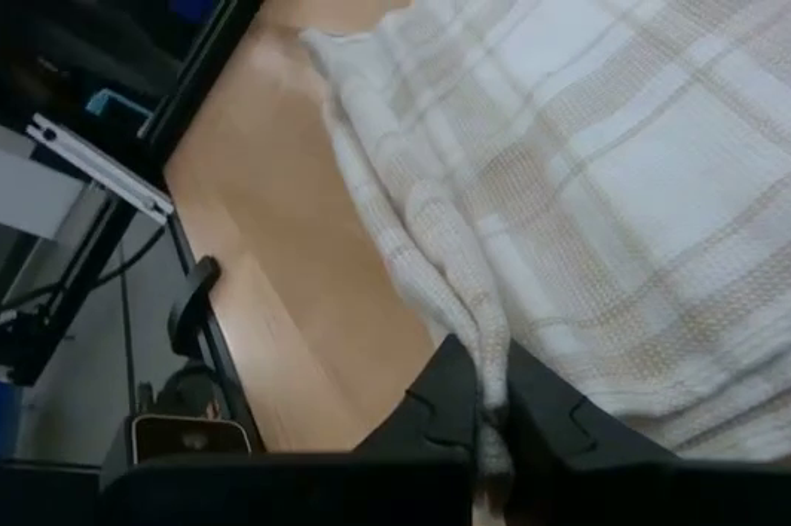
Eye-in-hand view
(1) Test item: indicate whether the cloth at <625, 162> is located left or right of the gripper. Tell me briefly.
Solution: right
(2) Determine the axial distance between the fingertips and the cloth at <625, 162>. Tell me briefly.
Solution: Close to 3.4 cm.
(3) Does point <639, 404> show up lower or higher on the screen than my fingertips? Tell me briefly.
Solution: In the picture, point <639, 404> appears lower than the fingertips.
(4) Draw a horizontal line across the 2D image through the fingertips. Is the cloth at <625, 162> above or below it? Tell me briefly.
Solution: The cloth at <625, 162> appears above the fingertips in the 2D image.
